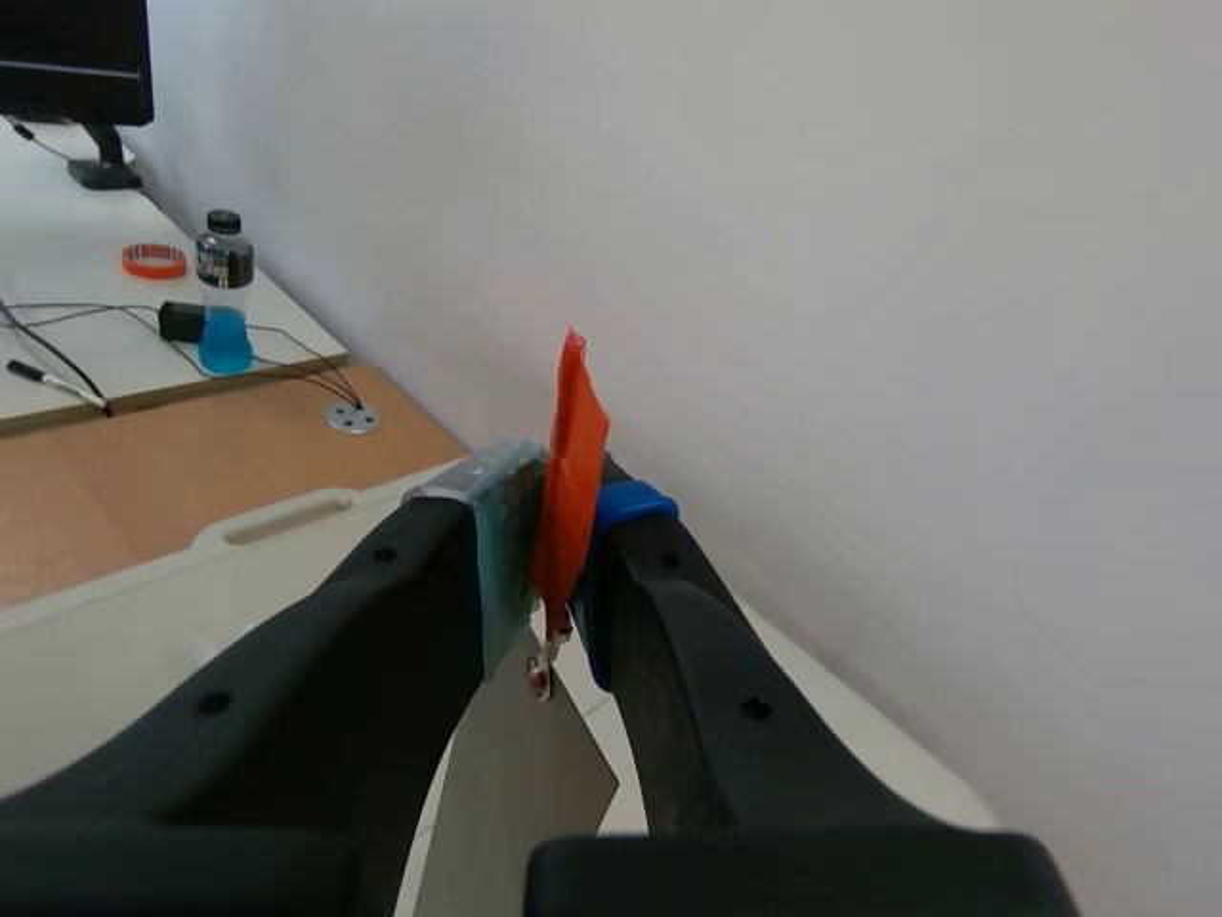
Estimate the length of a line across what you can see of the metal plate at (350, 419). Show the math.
Actual size ≈ 7.4 cm
Edges: (325, 414), (378, 422)
Apparent size = √((378 - 325)² + (422 - 414)²) = 54 px
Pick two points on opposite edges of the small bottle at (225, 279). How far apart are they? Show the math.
Actual size ≈ 23.0 cm
Edges: (225, 211), (225, 373)
Apparent size = 373 - 211 = 162 px
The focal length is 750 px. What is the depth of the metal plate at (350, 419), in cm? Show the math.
Depth = focal length × actual size / apparent size = 750 × 7.4 / 54 = 102.8 cm
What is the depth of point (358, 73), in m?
1.022
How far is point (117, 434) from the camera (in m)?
0.916
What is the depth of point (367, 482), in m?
0.979
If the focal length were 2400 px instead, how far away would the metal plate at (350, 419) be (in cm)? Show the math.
Depth = focal length × actual size / apparent size = 2400 × 7.4 / 54 = 328.9 cm
